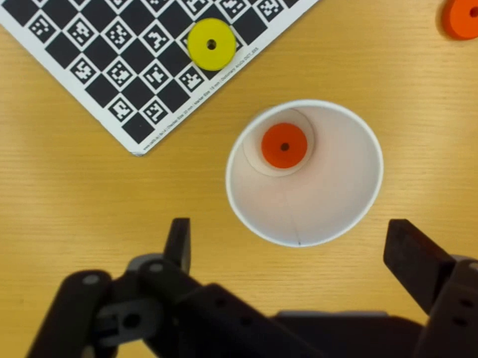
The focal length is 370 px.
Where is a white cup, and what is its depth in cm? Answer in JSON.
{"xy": [299, 204], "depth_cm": 26.2}
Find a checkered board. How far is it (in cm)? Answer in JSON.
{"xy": [107, 44], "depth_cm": 28.0}
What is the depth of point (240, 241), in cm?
34.5
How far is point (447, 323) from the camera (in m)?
0.085
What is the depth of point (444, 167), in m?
0.321
